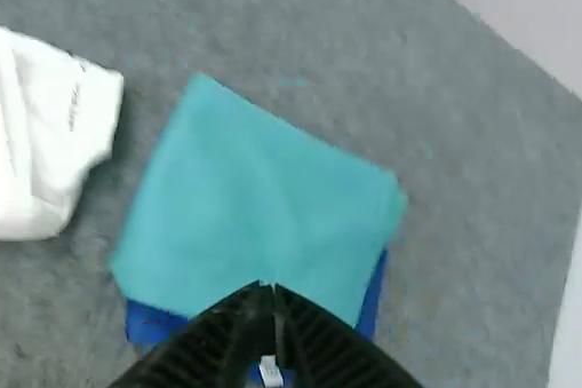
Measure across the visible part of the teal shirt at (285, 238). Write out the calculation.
Real size ~ 15.7 cm
Opposite edges: (144, 177), (370, 275)
Apparent size = sqrt((370 - 144)**2 + (275 - 177)**2) = 246 px
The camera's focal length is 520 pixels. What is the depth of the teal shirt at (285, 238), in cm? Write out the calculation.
Depth = focal length * real size / apparent size = 520 * 15.7 / 246 = 33.2 cm
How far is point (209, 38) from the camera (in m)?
0.352
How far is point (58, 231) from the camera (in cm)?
30.1
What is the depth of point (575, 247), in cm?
52.2
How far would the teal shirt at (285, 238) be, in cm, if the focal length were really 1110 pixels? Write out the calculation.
Depth = focal length * real size / apparent size = 1110 * 15.7 / 246 = 70.8 cm
